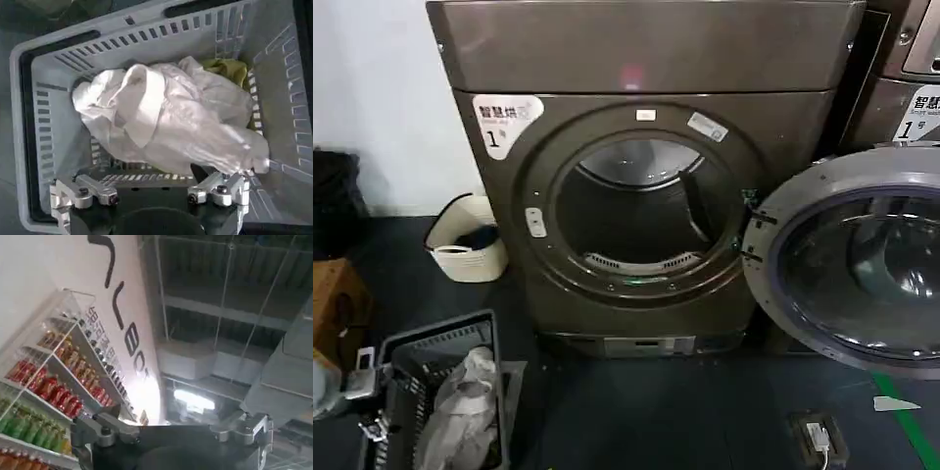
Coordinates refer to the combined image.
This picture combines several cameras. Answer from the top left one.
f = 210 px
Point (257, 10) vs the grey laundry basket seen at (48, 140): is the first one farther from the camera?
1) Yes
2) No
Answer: 2
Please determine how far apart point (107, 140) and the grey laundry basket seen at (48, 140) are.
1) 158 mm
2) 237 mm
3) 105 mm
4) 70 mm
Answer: 3
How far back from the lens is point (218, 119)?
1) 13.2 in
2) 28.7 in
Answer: 1
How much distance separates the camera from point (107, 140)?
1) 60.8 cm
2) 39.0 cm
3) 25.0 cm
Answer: 2
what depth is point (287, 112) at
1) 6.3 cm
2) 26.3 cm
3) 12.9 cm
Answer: 2
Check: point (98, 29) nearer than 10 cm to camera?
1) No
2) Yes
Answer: 1
